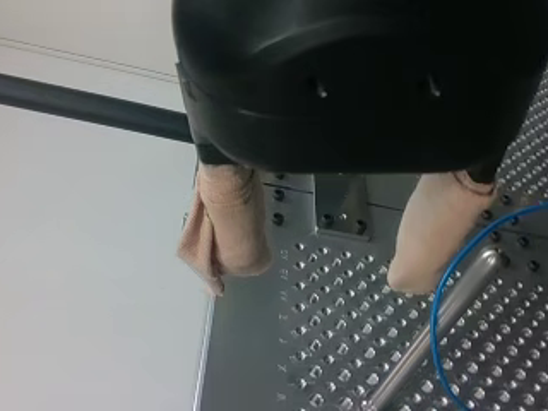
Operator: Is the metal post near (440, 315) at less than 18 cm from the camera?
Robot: No
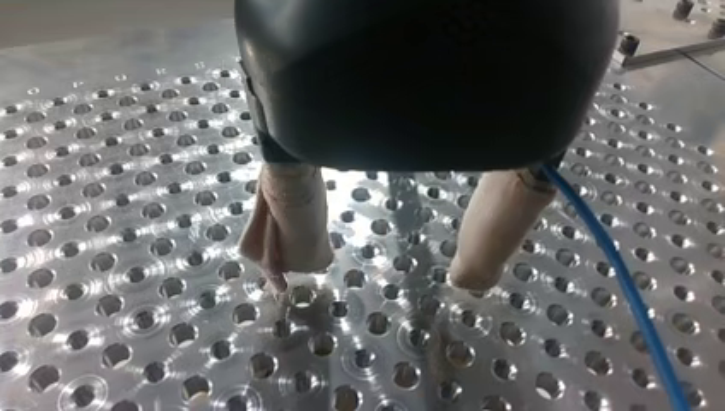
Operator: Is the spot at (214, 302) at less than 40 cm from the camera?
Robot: Yes
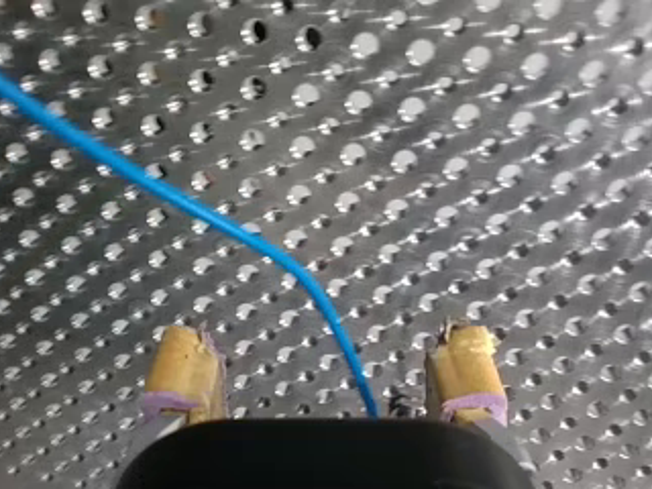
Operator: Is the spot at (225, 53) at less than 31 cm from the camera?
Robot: Yes
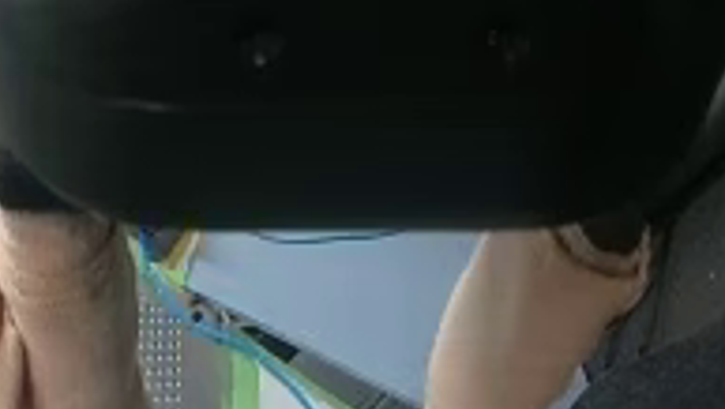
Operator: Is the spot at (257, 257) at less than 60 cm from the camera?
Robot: No
